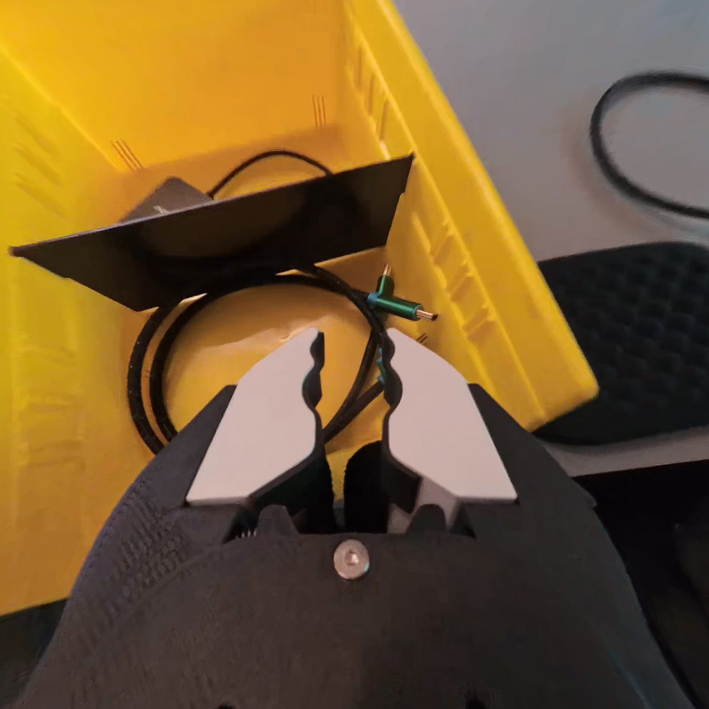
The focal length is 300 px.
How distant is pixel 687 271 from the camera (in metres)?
0.202

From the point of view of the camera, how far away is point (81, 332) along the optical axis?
15.8cm

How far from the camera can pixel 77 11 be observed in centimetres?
16.4

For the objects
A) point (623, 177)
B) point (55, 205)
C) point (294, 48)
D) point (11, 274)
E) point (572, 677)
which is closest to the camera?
point (572, 677)

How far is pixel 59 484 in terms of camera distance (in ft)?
0.411

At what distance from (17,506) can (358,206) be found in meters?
0.201

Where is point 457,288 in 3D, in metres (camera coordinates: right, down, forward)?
(0.052, -0.033, 0.150)

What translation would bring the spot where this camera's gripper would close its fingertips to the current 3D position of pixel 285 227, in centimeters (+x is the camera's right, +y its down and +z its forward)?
(-4.0, -6.4, 3.0)

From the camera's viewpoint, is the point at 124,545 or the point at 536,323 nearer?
the point at 124,545

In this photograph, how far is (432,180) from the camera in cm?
14.7

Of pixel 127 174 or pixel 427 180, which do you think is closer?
pixel 427 180

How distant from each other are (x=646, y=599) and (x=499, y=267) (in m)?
0.286

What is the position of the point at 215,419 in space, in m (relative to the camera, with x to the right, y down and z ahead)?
(-0.038, 0.018, 0.081)

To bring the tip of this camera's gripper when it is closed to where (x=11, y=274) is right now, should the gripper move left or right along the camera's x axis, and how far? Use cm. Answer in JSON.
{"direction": "left", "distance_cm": 15.2}

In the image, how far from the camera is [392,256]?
0.710 feet

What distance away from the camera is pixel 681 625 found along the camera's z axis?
20.3cm

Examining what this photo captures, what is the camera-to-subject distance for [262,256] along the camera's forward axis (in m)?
0.192

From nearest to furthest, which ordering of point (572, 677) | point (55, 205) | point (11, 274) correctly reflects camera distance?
point (572, 677) → point (11, 274) → point (55, 205)

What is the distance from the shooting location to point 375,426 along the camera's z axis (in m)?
0.193

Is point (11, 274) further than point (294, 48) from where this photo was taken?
No

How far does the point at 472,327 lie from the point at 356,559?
0.401 feet

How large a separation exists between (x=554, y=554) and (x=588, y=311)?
0.195 meters

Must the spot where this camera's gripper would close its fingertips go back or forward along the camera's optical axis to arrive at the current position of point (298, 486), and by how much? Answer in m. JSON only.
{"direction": "back", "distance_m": 0.075}

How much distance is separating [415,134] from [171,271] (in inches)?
6.15

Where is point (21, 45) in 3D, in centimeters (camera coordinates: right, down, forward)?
(-19.0, -17.6, 17.0)

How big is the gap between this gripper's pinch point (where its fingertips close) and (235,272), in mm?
105

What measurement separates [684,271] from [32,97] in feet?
1.409
